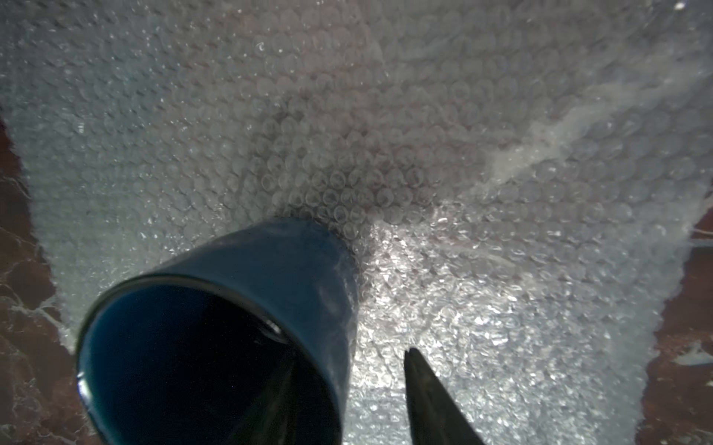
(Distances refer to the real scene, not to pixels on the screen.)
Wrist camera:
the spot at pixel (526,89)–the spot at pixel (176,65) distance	7.4 in
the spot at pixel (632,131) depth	4.6 in
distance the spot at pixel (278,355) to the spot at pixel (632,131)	8.0 in
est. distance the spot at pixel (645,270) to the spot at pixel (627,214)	1.2 in
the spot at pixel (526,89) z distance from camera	4.7 in
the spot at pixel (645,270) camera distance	5.0 in
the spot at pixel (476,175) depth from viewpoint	5.2 in
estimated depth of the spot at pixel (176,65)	5.7 in
